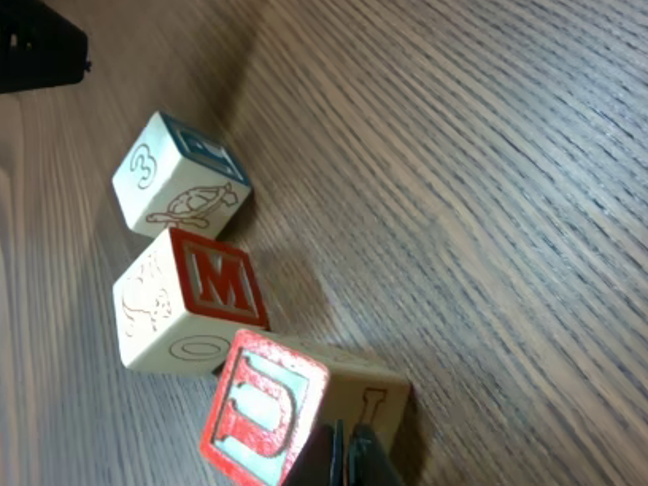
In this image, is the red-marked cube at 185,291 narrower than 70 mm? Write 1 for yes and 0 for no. 1
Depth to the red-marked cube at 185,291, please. Roughly 134 mm.
